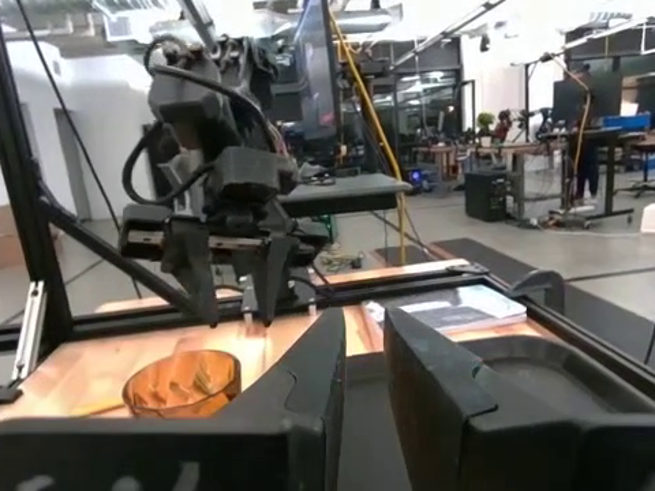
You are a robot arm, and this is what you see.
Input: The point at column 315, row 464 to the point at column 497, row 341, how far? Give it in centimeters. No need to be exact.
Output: 57 centimeters
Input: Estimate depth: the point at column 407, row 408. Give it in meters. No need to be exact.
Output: 0.08 meters
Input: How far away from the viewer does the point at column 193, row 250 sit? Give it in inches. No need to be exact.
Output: 14 inches
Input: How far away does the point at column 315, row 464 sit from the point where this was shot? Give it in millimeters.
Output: 57 millimeters
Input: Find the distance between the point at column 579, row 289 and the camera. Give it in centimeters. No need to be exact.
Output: 275 centimeters
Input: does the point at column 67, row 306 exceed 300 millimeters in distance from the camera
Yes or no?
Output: yes
